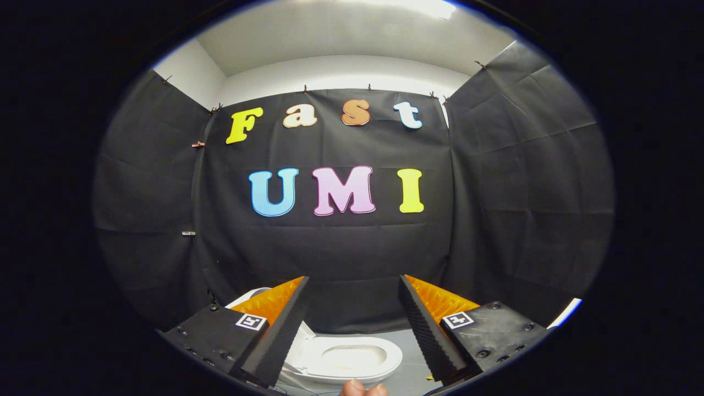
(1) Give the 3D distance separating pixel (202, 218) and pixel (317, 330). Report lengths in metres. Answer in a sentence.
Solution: They're about 1.248 meters apart.
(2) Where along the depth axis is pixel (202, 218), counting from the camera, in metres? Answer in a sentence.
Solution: I'd say 0.951 meters.
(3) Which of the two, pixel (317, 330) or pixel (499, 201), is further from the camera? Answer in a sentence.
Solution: Pixel (317, 330) is the more distant one.
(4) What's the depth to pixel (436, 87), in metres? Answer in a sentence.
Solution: It's roughly 1.253 meters from the lens.
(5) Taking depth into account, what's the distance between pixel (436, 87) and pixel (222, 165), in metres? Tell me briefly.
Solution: About 2.022 meters apart.
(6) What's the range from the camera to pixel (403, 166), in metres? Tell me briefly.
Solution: 1.116 meters, roughly.
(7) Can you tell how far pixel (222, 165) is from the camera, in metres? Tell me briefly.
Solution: 1.016 meters.
